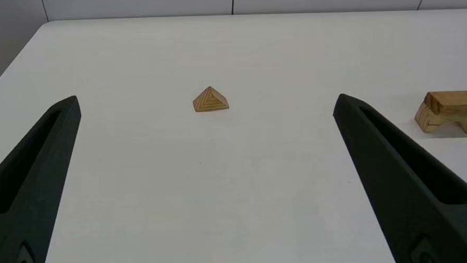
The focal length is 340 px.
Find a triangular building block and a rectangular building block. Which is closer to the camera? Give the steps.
Triangular building block: pixel (210, 99), depth ≈ 46.4 cm
Rectangular building block: pixel (458, 103), depth ≈ 39.1 cm
Compare the depths: 39.1 < 46.4
Closer: rectangular building block
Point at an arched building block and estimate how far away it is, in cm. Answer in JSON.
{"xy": [450, 122], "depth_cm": 40.6}
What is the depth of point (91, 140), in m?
0.425
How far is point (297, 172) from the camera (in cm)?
37.7
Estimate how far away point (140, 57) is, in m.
0.586
